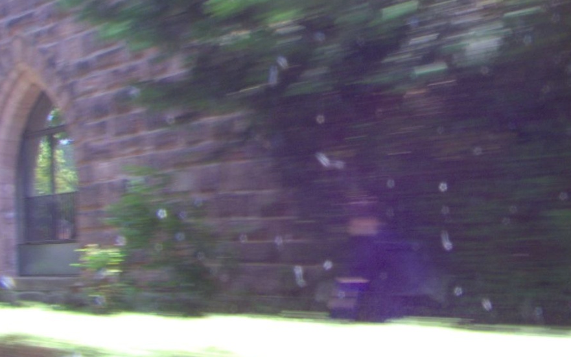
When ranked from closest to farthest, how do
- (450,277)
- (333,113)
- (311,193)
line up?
(450,277)
(333,113)
(311,193)

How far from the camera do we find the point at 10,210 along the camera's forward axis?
16605 millimetres

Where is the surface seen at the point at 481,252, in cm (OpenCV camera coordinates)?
(181, 64, 566)

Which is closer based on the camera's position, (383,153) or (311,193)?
(383,153)

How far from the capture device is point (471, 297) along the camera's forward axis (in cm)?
605

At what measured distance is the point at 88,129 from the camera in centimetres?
1385

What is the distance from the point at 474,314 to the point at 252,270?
556 centimetres

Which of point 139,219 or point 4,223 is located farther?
point 4,223

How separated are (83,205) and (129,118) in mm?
2131

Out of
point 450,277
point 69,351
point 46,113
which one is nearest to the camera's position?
point 69,351

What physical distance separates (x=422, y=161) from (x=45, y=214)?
1192 centimetres

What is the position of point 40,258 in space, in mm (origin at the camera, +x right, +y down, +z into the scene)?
(-5645, 1886, 16020)

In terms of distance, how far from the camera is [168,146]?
12.3m

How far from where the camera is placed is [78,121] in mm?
14101

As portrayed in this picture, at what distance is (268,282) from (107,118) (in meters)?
5.18

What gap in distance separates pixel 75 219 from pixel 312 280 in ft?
23.8

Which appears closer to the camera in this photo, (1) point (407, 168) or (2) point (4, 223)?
(1) point (407, 168)

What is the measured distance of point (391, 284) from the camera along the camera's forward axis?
16.4 ft

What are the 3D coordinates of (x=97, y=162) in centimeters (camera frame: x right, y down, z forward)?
(-364, -23, 1361)

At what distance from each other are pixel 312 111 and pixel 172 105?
1.35 meters

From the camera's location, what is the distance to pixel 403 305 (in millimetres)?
5020

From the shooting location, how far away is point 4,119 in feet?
53.8

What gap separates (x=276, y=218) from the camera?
34.2ft
